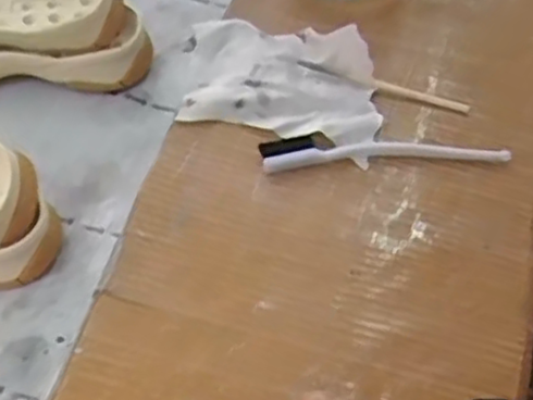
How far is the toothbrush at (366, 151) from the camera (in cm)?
51.6
